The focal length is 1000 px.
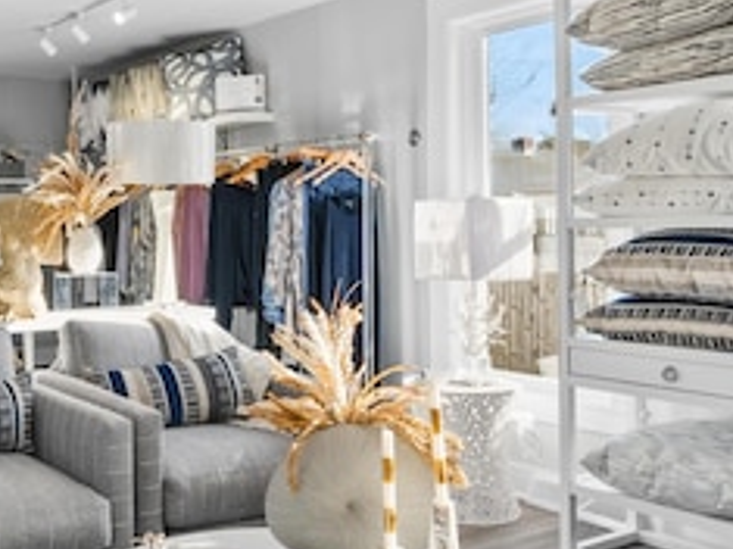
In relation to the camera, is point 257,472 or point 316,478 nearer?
point 316,478

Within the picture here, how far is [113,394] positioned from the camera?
3062mm

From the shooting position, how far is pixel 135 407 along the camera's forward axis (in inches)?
108

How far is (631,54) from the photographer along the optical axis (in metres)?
3.40

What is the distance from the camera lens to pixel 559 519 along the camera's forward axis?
381cm

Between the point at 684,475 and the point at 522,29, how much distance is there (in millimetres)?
2088

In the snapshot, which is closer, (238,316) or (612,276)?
(612,276)

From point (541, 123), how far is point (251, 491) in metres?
2.19

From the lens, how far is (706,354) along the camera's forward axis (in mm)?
3233

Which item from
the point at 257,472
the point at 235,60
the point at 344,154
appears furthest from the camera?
the point at 235,60

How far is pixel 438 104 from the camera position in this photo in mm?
4624

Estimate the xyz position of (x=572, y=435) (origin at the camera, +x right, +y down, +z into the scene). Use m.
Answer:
(0.65, 0.54, 3.63)

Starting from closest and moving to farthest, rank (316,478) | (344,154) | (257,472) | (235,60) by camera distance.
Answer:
(316,478), (257,472), (344,154), (235,60)

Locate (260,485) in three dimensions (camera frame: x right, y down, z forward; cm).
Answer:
(-33, 64, 308)

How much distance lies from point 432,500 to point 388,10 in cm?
328

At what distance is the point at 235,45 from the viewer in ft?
18.5

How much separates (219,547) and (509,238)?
2077mm

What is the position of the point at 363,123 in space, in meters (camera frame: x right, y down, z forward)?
(-0.04, -0.74, 5.01)

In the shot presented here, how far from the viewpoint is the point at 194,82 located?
5.74 m

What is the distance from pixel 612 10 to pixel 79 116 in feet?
14.5

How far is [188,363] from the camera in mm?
3387

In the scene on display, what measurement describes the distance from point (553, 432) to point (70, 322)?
210 centimetres

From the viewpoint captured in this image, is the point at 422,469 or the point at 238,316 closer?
the point at 422,469
